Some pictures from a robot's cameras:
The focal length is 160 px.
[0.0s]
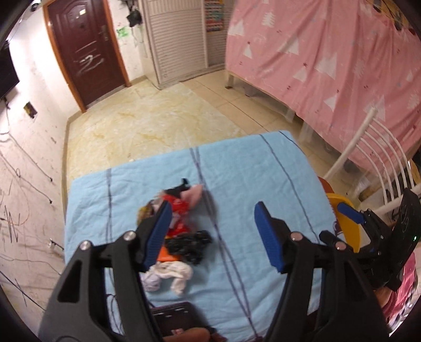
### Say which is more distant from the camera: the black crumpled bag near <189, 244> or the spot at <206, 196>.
The farther one is the spot at <206, 196>.

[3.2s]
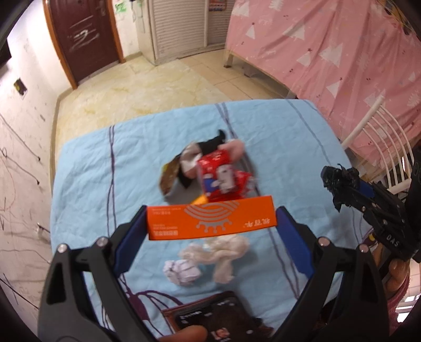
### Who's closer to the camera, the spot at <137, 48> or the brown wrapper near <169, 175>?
The brown wrapper near <169, 175>.

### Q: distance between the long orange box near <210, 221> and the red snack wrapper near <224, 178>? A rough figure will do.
Around 8 centimetres, point to point.

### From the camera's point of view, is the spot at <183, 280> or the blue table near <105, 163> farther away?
The blue table near <105, 163> is deeper.

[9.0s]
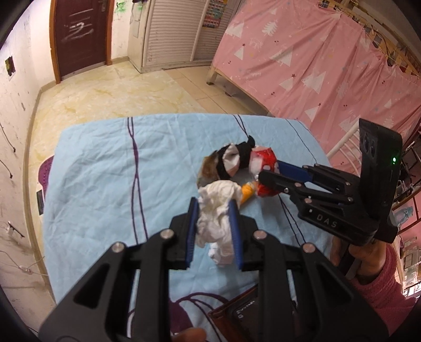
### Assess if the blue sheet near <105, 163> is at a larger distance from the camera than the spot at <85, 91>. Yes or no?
no

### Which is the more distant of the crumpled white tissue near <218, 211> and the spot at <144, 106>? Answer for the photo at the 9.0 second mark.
The spot at <144, 106> is deeper.

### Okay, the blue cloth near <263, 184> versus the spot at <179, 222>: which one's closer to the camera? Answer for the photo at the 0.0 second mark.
Pretty sure it's the spot at <179, 222>.

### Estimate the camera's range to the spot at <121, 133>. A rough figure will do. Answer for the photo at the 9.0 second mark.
Around 22 centimetres.

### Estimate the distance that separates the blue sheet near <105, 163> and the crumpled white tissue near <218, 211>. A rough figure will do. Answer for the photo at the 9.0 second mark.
17 centimetres

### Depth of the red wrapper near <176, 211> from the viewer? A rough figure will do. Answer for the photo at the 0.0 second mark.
22 centimetres, roughly.

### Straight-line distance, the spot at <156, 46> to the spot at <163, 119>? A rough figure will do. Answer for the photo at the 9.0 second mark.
Estimated: 191 centimetres.

